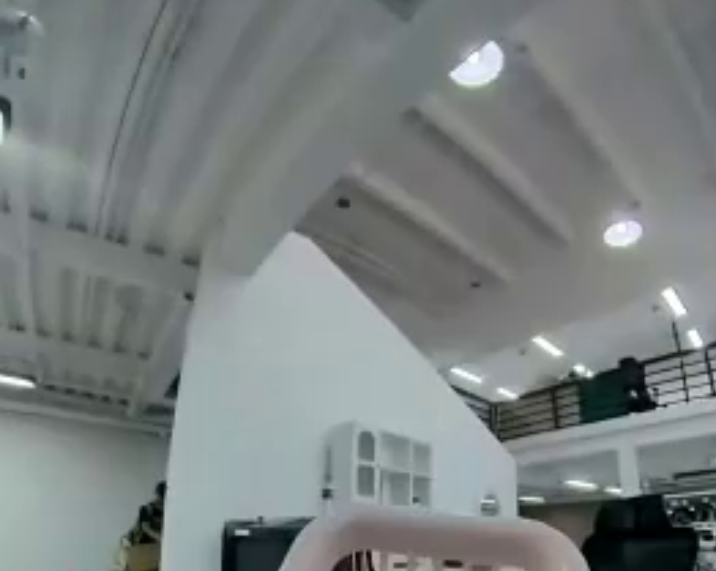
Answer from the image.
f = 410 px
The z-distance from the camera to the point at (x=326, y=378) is 10 ft.
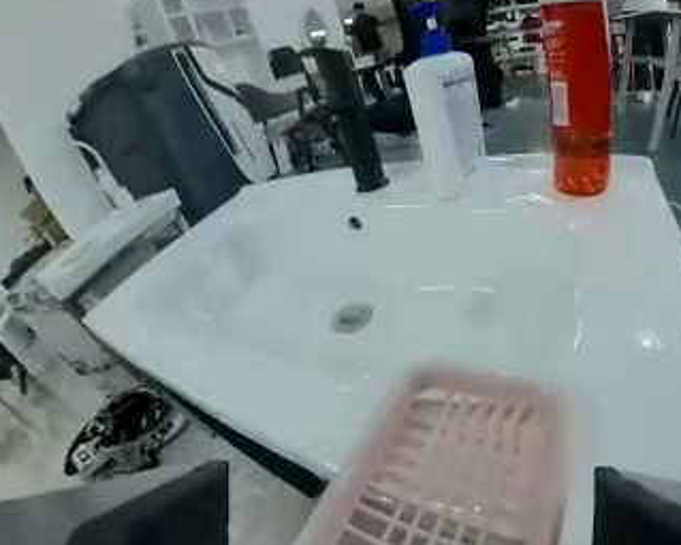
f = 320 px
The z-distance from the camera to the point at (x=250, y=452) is 2 ft.
